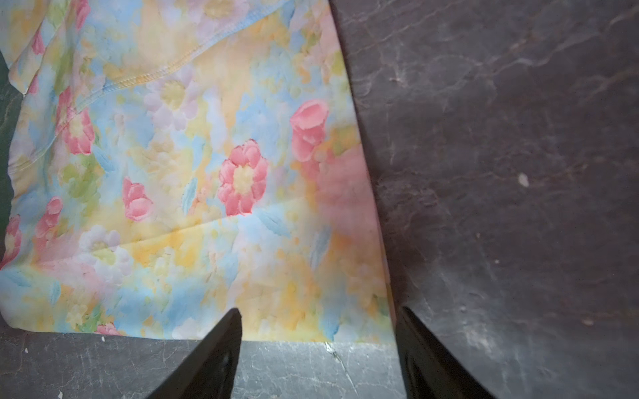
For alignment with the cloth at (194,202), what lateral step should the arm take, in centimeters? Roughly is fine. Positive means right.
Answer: -9
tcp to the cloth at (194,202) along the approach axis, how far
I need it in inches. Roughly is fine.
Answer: 3
